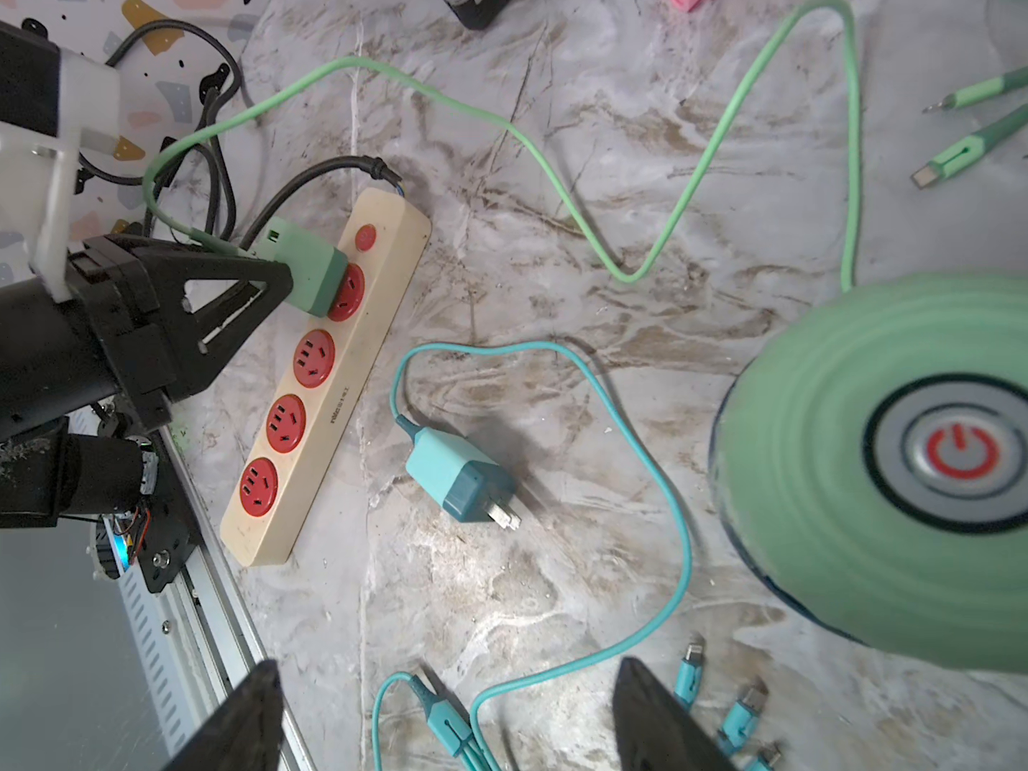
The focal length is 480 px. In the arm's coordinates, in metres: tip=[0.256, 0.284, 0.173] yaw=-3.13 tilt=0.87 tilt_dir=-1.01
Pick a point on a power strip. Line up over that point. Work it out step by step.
Power strip: at (322, 398)
Going straight down, the gripper lands at: (627, 603)
Error right in the picture ≈ -0.172 m
Error up in the picture ≈ 0.106 m
Picture right, in the arm's axes = (cos(yaw), sin(yaw)) = (cos(-3.13), sin(-3.13)) = (-1.000, -0.012)
Picture up, in the arm's axes = (-sin(yaw), cos(yaw)) = (0.012, -1.000)
Move = error right × picture right + error up × picture up = -0.172 × (-1.000, -0.012) + 0.106 × (0.012, -1.000) = (0.173, -0.104) m
Target = tip + move = (0.256, 0.284) + (0.173, -0.104) = (0.429, 0.180) m
Length of the move = √(0.173² + (-0.104)²) = 0.202 m
Lined up already (within 0.02 m)? 0.202 ≥ 0.02, so no
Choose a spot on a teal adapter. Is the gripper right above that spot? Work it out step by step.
Teal adapter: at (461, 475)
Going straight down, the gripper lands at: (627, 603)
Error right in the picture ≈ -0.062 m
Error up in the picture ≈ 0.054 m
Picture right, in the arm's axes = (cos(yaw), sin(yaw)) = (cos(-3.13), sin(-3.13)) = (-1.000, -0.012)
Picture up, in the arm's axes = (-sin(yaw), cos(yaw)) = (0.012, -1.000)
Move = error right × picture right + error up × picture up = -0.062 × (-1.000, -0.012) + 0.054 × (0.012, -1.000) = (0.063, -0.053) m
Target = tip + move = (0.256, 0.284) + (0.063, -0.053) = (0.319, 0.231) m
Length of the move = √(0.063² + (-0.053)²) = 0.082 m
Lined up (within 0.02 m)? 0.082 ≥ 0.02, so no
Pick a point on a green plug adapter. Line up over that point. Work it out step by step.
Green plug adapter: at (310, 275)
Going straight down, the gripper lands at: (627, 603)
Error right in the picture ≈ -0.158 m
Error up in the picture ≈ 0.170 m
Picture right, in the arm's axes = (cos(yaw), sin(yaw)) = (cos(-3.13), sin(-3.13)) = (-1.000, -0.012)
Picture up, in the arm's axes = (-sin(yaw), cos(yaw)) = (0.012, -1.000)
Move = error right × picture right + error up × picture up = -0.158 × (-1.000, -0.012) + 0.170 × (0.012, -1.000) = (0.160, -0.168) m
Target = tip + move = (0.256, 0.284) + (0.160, -0.168) = (0.416, 0.116) m
Length of the move = √(0.160² + (-0.168)²) = 0.232 m
Lined up already (within 0.02 m)? 0.232 ≥ 0.02, so no
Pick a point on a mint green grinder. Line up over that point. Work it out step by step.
Mint green grinder: at (935, 467)
Going straight down, the gripper lands at: (627, 603)
Error right in the picture ≈ 0.085 m
Error up in the picture ≈ 0.039 m
Picture right, in the arm's axes = (cos(yaw), sin(yaw)) = (cos(-3.13), sin(-3.13)) = (-1.000, -0.012)
Picture up, in the arm's axes = (-sin(yaw), cos(yaw)) = (0.012, -1.000)
Move = error right × picture right + error up × picture up = 0.085 × (-1.000, -0.012) + 0.039 × (0.012, -1.000) = (-0.085, -0.040) m
Target = tip + move = (0.256, 0.284) + (-0.085, -0.040) = (0.171, 0.244) m
Length of the move = √((-0.085)² + (-0.040)²) = 0.094 m
Lined up already (within 0.02 m)? 0.094 ≥ 0.02, so no
